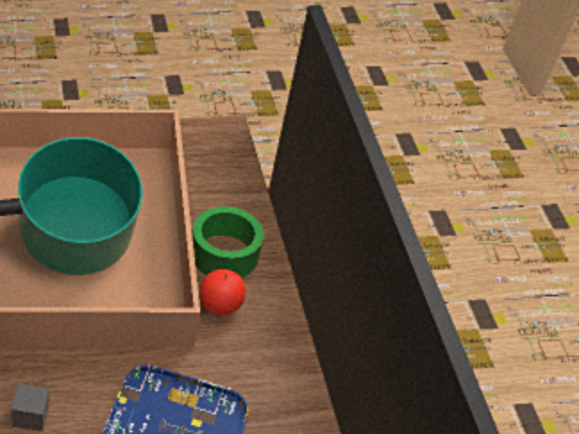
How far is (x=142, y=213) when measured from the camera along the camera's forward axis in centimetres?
152.2

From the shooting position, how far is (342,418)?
5.025 ft

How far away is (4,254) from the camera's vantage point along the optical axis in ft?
4.662

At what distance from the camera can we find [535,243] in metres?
2.821

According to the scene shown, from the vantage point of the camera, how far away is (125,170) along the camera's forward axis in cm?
143.3
